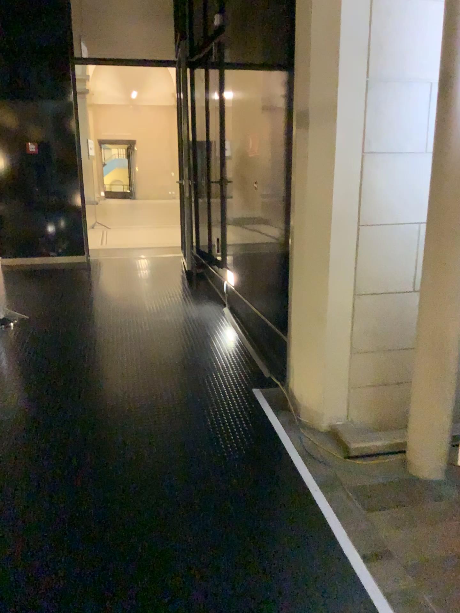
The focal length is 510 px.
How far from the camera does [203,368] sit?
3.69 metres

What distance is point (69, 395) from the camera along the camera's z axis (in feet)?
10.5

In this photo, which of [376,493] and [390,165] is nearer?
[376,493]

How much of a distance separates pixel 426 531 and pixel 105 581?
1391 mm

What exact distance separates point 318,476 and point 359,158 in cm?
172

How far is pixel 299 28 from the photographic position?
2.74 meters

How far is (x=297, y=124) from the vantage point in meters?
2.84

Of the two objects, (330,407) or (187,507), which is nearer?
(187,507)

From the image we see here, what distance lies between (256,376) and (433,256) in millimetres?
1631

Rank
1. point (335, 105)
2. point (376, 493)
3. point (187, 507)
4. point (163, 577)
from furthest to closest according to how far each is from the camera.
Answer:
point (335, 105), point (376, 493), point (187, 507), point (163, 577)

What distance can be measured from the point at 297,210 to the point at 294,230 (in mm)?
116

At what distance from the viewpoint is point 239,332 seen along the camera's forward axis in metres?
4.40

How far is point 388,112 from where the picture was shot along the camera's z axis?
2.76 m

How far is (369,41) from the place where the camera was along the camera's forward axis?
266 cm

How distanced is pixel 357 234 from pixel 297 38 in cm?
111

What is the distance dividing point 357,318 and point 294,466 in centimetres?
98

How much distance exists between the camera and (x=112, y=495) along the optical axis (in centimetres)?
236

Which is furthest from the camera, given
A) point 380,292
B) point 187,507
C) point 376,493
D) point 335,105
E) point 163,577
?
point 380,292

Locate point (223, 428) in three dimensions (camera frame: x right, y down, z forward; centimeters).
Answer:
(-4, 73, 289)

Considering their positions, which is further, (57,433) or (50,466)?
(57,433)

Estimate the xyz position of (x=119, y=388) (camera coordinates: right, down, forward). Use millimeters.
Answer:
(-726, 587, 3385)

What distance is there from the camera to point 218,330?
450 centimetres

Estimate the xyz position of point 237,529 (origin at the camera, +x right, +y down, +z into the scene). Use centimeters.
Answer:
(3, 97, 215)
